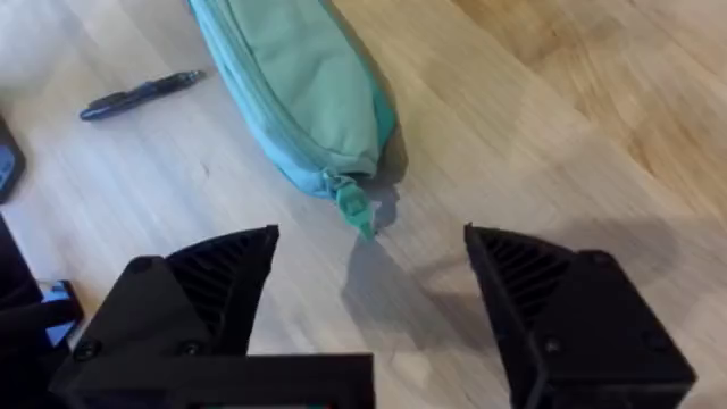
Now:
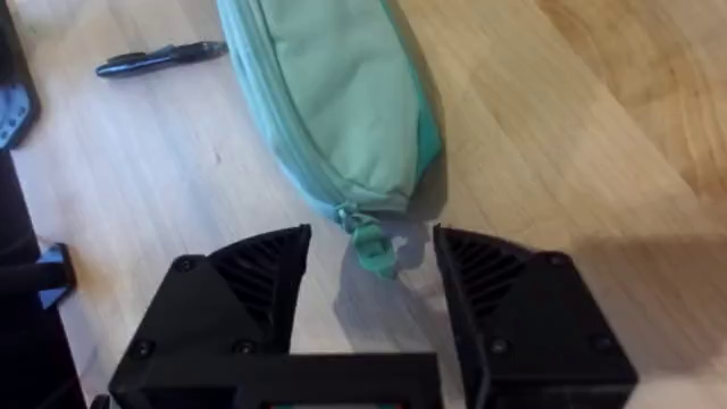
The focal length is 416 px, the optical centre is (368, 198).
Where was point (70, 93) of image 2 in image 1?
[55, 142]
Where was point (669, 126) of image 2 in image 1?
[561, 73]
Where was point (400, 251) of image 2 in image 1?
[377, 213]
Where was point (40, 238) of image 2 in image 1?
[39, 281]
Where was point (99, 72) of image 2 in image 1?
[82, 116]
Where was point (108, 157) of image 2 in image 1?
[101, 192]
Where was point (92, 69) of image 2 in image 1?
[75, 115]
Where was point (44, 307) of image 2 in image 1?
[54, 344]
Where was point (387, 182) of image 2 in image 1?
[357, 147]
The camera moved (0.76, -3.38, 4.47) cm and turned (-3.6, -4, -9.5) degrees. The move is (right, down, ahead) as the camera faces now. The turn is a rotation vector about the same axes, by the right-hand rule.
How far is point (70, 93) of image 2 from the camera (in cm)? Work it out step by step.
Same point in image 1: (55, 142)
Lens distortion: small
With the camera's turn undone = (55, 142) rotated by (3.6, 4, 9.5) degrees = (109, 71)
Parallax in x = 109 - 70 = 39 px
Pixels from centre = 109 - 368 = -259 px
Depth = (focal length * move right - pixels from centre * move ahead) / parallax = (416 * 0.76 - (-259) * 4.47) / 39 = (316.16 - (-1157.73)) / 39 = 1473.89 / 39 = 37.8 cm
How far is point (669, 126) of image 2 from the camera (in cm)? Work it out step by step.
Same point in image 1: (561, 73)
Lens distortion: small
With the camera's turn undone = (561, 73) rotated by (3.6, 4, 9.5) degrees = (623, 77)
Parallax in y = 77 - 126 = -49 px
Pixels from centre = 77 - 198 = -121 px
Depth = (focal length * move down - pixels from centre * move ahead) / parallax = (416 * (-3.38) - (-121) * 4.47) / (-49) = (-1406.08 - (-540.87)) / (-49) = -865.21 / (-49) = 17.7 cm
